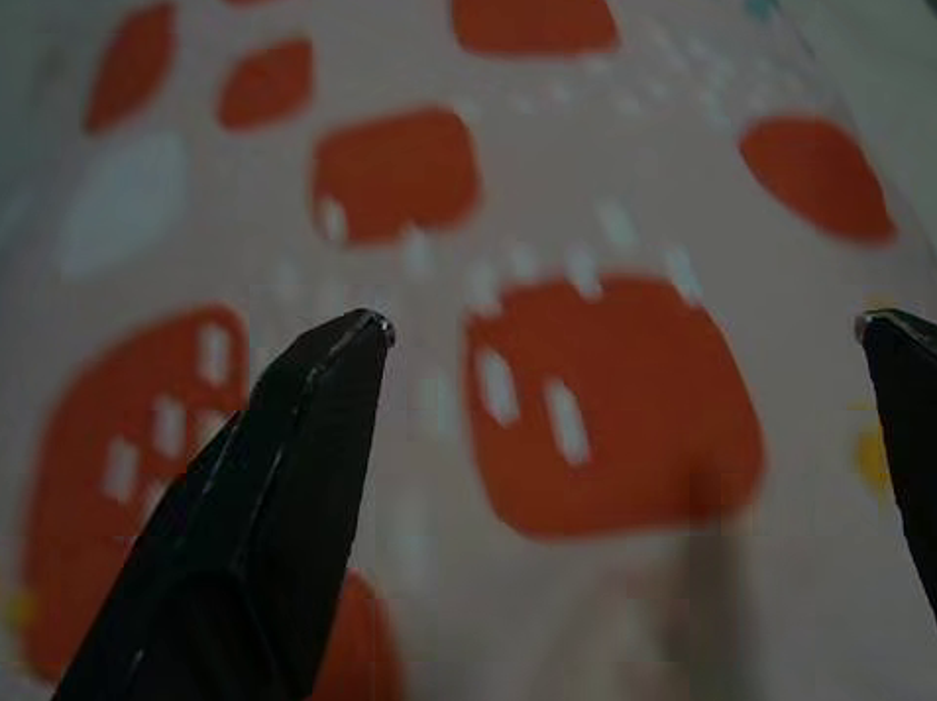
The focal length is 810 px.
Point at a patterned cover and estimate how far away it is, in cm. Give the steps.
Pixel: (466, 77)
Opposite edges: (12, 256), (932, 256)
Apparent span = 932 - 12 = 920 px
Actual span ~ 30.4 cm
Depth = focal length * actual span / apparent span = 810 * 30.4 / 920 = 26.8 cm
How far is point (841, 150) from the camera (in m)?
0.266
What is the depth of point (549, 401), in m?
0.190
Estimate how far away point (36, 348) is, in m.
0.239
